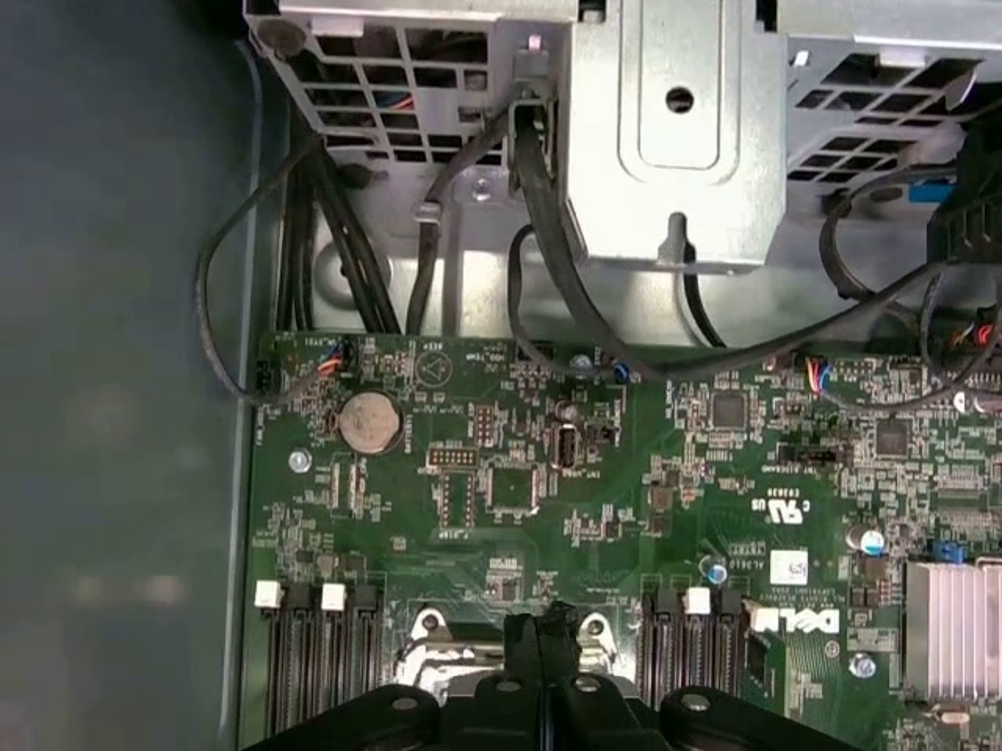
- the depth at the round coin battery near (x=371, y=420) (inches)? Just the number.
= 8.1
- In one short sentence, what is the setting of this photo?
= It shows the inside of an open computer case.
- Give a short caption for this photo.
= Gripper over an open computer's circuit board
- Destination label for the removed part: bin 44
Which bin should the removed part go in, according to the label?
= Bin 44
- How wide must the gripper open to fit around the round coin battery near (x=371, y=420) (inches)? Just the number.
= 0.9
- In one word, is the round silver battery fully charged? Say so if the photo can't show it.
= Unknown
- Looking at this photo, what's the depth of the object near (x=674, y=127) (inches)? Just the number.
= 5.3
